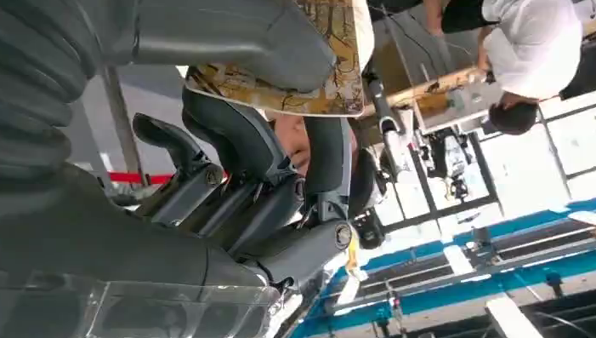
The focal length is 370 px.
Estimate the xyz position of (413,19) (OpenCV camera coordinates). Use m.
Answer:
(0.813, -1.054, 2.505)

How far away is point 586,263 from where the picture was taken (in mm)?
3652

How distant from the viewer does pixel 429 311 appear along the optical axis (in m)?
3.983

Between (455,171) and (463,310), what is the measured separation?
1504 mm

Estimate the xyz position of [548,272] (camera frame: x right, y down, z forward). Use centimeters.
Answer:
(265.1, 109.1, 372.0)

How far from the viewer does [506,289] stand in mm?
3839

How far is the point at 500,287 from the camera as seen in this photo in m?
3.854

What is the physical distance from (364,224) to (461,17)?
1.244m

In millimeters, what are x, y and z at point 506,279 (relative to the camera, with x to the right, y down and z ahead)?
(2246, 1194, 3835)

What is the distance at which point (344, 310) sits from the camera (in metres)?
4.639

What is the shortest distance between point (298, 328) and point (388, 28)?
3.651m

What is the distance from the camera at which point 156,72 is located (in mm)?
2769

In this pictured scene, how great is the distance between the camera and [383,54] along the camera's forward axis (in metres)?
2.454

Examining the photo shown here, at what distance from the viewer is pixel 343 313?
15.223ft

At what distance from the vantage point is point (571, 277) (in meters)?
3.682
